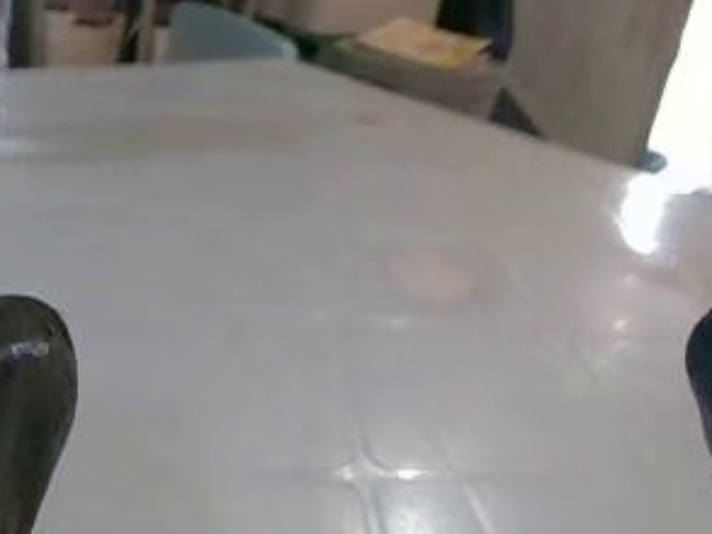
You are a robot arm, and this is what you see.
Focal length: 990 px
range to the surface at (620, 328): 0.47 m
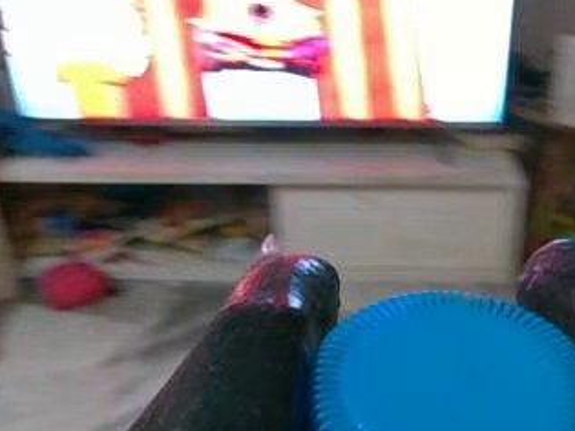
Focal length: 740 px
range to the surface at (391, 329): 0.07 m
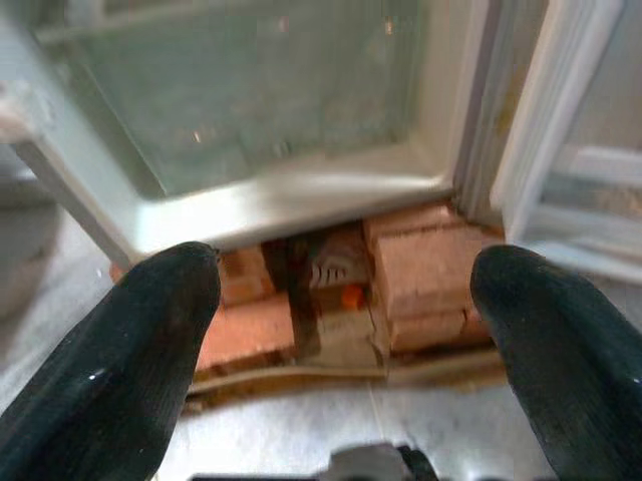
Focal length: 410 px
range to the surface at (259, 335): 0.60 m
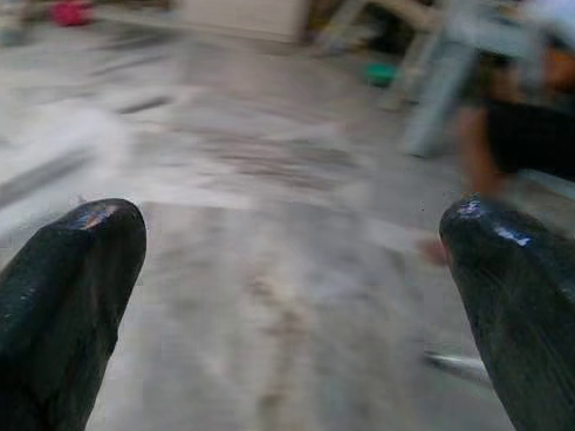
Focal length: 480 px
range to the surface at (573, 296): 0.07 m
